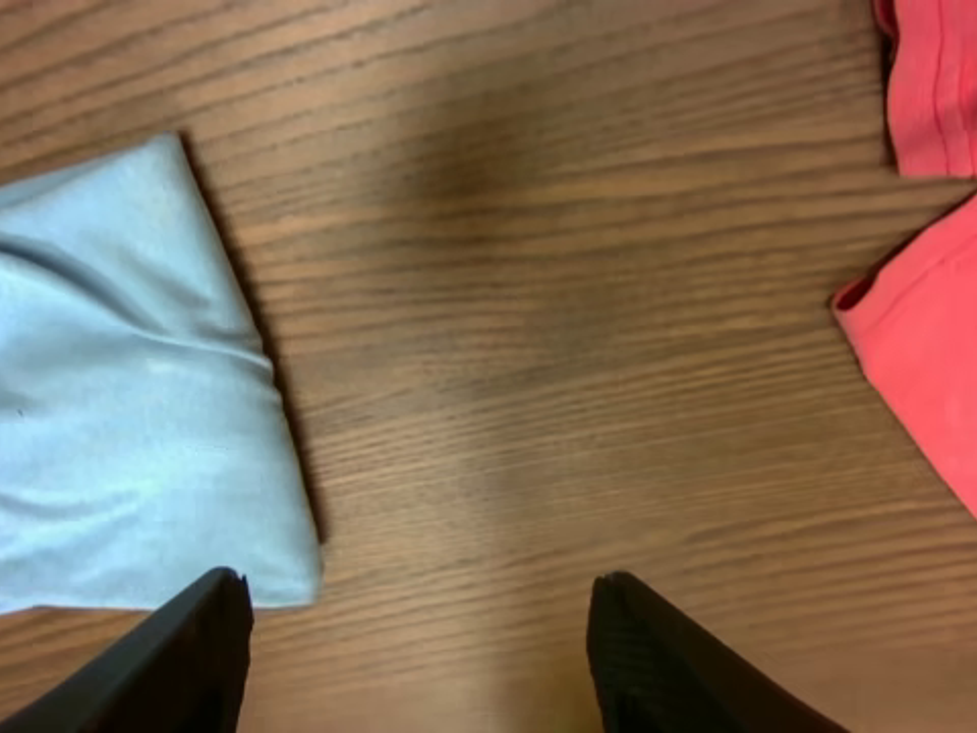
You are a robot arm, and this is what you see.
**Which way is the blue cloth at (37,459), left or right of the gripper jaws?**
left

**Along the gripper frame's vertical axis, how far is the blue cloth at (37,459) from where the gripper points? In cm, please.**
down: 6.5

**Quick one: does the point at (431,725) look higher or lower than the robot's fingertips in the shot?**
lower

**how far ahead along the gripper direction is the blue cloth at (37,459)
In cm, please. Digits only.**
13.8

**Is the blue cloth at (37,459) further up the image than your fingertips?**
yes

